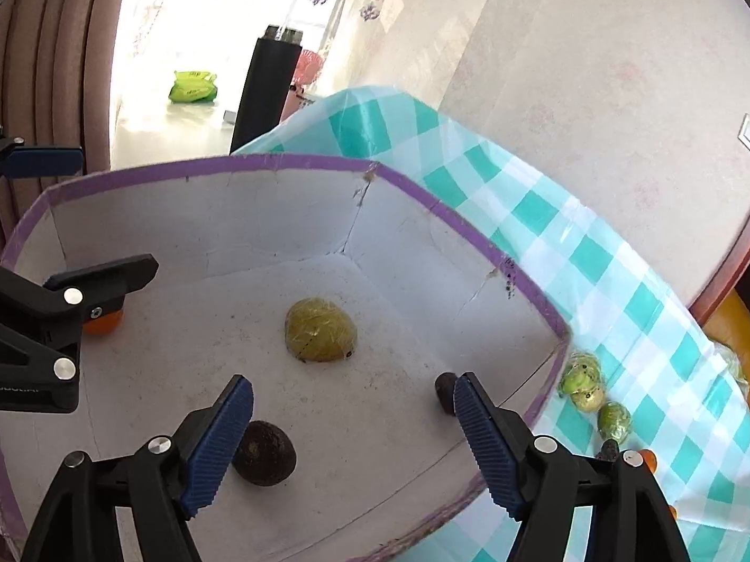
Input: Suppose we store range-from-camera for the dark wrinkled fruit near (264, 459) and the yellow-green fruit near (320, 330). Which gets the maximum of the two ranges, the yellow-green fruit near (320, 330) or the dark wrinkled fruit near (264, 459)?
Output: the yellow-green fruit
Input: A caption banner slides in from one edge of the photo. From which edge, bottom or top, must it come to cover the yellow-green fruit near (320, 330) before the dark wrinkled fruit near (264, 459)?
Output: top
